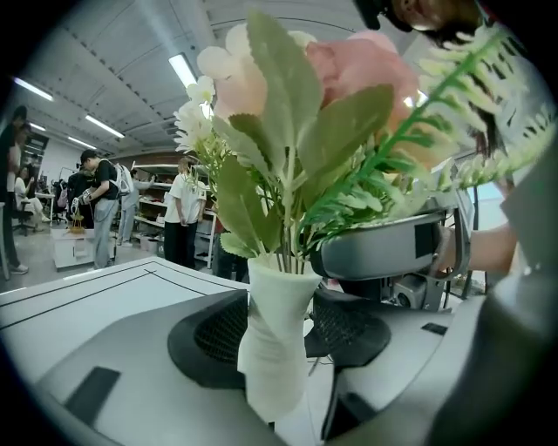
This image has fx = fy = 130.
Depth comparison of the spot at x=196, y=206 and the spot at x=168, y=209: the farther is the spot at x=196, y=206.
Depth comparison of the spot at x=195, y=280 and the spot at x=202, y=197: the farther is the spot at x=202, y=197.
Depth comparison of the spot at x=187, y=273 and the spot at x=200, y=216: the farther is the spot at x=200, y=216.
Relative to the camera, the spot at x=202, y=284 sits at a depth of 0.37 m.
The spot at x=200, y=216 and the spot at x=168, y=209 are 0.55 m apart.
